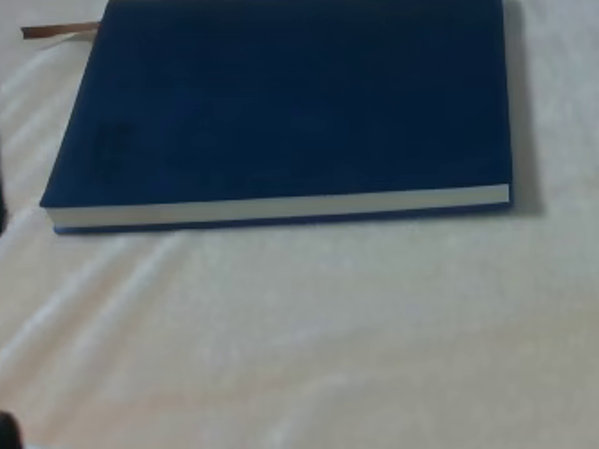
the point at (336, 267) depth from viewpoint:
47 cm
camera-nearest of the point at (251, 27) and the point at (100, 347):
The point at (100, 347)
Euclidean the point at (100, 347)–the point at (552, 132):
23 cm
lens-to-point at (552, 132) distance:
51 cm
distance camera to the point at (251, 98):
53 cm
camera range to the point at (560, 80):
53 cm
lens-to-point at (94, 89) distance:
56 cm
